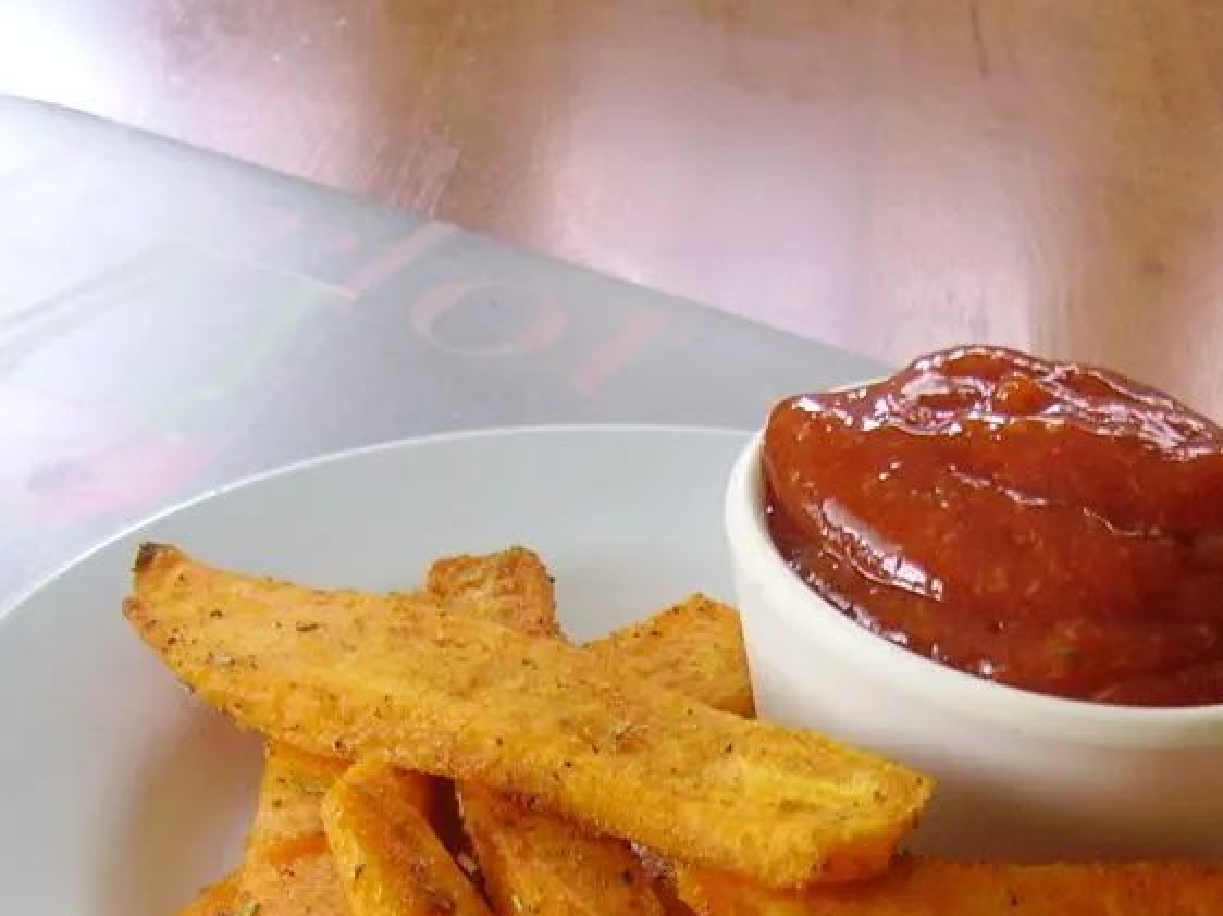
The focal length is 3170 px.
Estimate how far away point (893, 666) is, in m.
0.36
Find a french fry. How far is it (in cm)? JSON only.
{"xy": [519, 719], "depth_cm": 34.8}
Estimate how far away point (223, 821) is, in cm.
39.8
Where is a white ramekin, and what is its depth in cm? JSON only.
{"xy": [1026, 732], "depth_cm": 36.2}
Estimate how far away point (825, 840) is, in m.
0.33
